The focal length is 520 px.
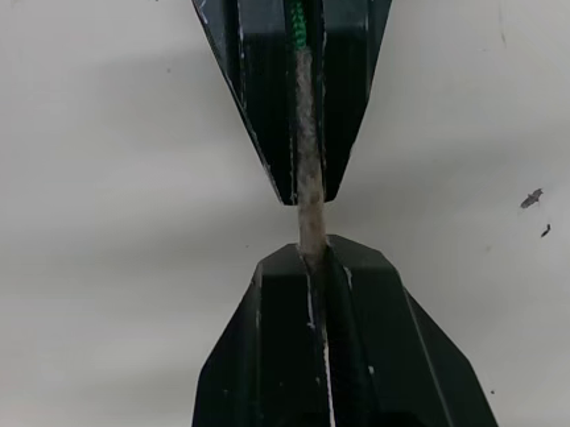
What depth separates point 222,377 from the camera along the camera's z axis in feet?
0.214

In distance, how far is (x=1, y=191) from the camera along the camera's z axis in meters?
0.137

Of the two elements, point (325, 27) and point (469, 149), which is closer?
point (325, 27)

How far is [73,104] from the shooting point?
0.140 meters

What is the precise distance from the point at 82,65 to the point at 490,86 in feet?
0.374

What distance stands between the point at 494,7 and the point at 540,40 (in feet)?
0.054

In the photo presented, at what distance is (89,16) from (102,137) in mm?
35

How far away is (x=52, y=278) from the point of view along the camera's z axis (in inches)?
5.32

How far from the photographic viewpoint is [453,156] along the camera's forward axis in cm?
14.4

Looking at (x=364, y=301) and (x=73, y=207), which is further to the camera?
(x=73, y=207)

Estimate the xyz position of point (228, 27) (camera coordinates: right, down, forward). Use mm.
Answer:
(-8, -28, 78)

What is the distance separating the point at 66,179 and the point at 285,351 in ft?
0.320

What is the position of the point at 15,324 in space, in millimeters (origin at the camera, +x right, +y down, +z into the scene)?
(-72, 30, 134)

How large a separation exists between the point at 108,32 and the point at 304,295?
0.106 meters

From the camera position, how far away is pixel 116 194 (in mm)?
138

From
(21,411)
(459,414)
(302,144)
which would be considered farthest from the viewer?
(21,411)

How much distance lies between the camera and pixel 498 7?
150mm

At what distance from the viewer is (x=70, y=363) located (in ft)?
0.437

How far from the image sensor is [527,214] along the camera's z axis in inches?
5.69

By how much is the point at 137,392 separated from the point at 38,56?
96 mm

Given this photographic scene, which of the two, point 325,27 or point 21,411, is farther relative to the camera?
point 21,411

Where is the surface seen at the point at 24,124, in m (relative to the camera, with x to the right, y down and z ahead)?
(-0.072, -0.024, 0.139)

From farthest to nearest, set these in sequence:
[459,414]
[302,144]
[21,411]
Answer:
[21,411] → [302,144] → [459,414]
